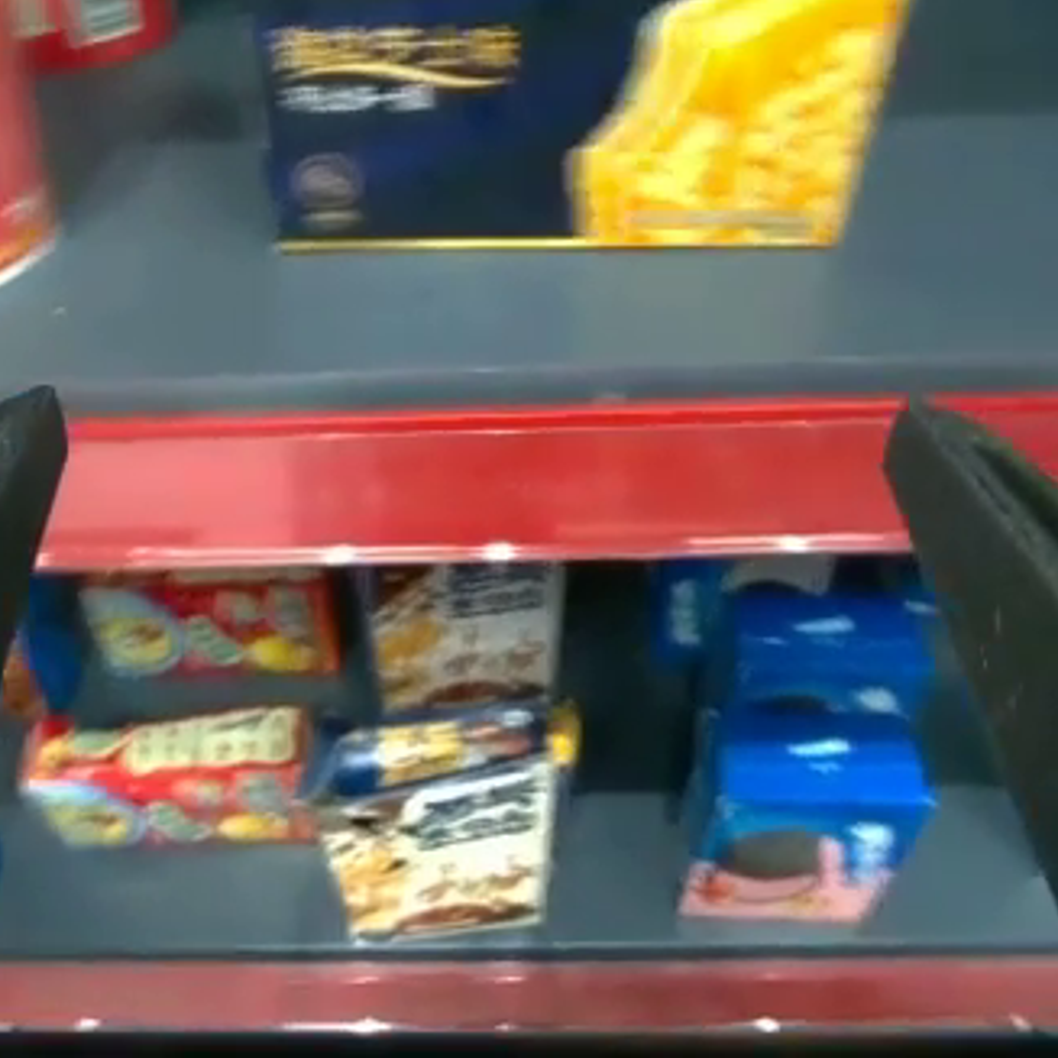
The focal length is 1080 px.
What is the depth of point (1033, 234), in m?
0.304
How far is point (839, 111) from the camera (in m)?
0.272
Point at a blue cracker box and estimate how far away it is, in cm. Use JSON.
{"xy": [574, 69], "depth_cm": 26.6}
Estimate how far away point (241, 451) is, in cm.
27.2
